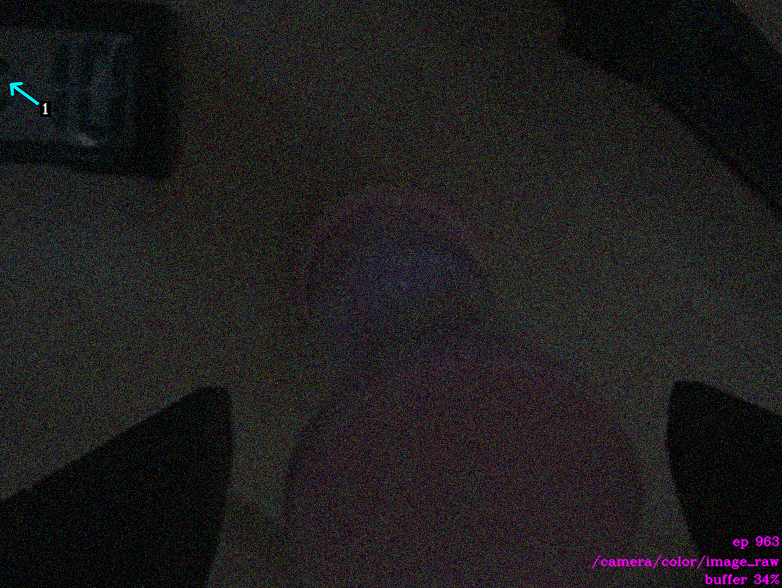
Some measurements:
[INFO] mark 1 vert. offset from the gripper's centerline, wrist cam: up 39mm
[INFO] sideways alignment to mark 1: left 87mm
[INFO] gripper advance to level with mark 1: 67mm
